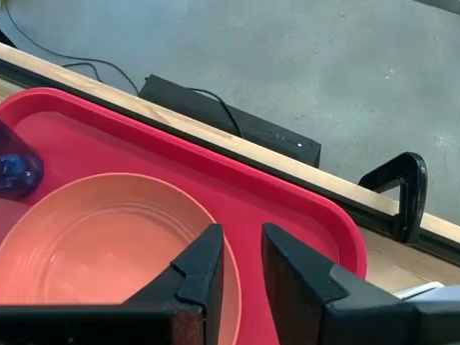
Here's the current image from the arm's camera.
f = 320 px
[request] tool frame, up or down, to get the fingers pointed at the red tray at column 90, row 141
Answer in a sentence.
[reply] It's down.
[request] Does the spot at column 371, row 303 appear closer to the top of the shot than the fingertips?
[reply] No.
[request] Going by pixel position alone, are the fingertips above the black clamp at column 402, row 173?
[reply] No.
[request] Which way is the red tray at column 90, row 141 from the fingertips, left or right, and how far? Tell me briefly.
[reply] Roughly 16 cm left.
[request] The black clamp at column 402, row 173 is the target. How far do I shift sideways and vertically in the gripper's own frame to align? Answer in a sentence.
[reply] Move 19 cm right and 6 cm down.
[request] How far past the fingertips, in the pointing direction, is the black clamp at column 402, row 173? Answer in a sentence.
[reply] It's 24 cm.
